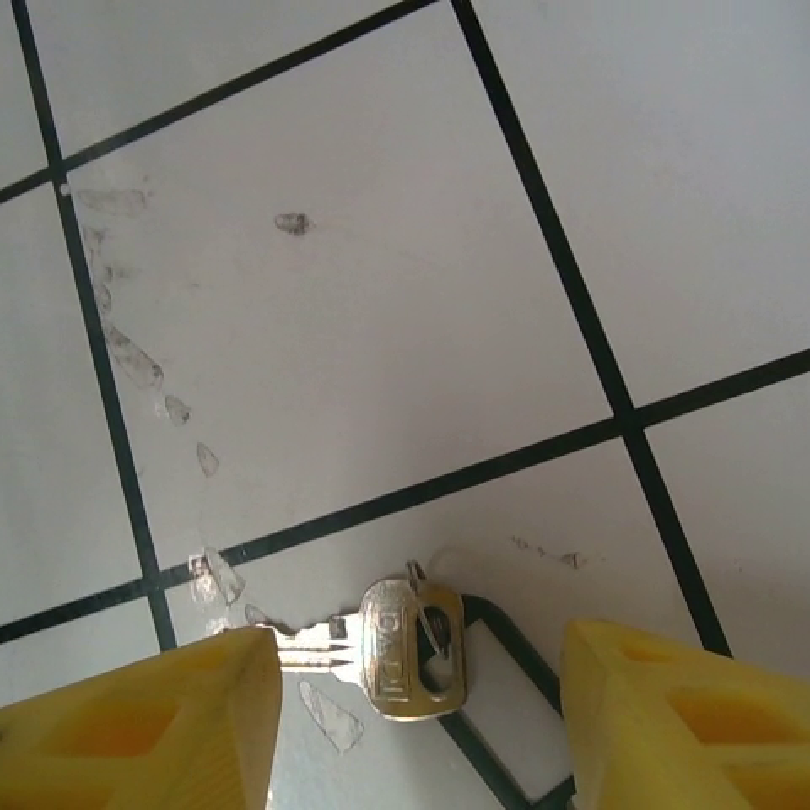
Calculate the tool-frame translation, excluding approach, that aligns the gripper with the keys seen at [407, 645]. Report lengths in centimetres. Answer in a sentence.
To center the keys seen at [407, 645] on the tool axis, the gripper moves 0.2 centimetres to the left and 2.1 centimetres down.
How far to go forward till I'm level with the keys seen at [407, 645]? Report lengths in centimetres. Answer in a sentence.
The approach-axis offset between the TCP and the keys seen at [407, 645] is 2.3 centimetres.
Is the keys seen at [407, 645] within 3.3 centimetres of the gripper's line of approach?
Yes
